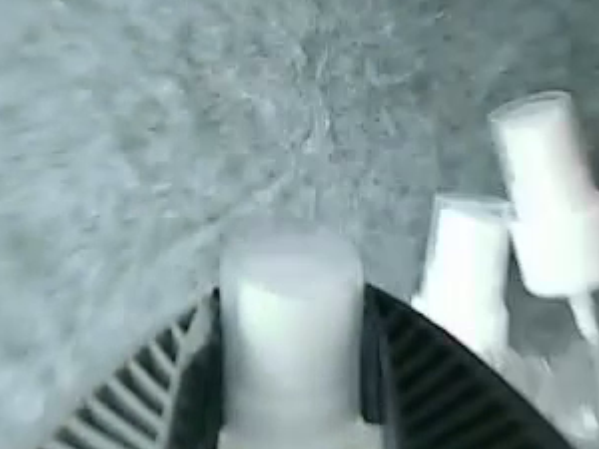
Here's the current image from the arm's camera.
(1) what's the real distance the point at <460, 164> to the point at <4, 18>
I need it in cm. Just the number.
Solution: 10.7
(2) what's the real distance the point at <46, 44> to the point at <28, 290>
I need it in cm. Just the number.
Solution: 5.6
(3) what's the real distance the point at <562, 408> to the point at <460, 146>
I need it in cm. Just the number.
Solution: 6.6
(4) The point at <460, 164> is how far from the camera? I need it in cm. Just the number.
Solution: 20.3
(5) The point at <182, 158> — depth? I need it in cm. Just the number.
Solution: 20.7
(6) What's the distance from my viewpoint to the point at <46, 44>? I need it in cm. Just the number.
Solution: 20.5
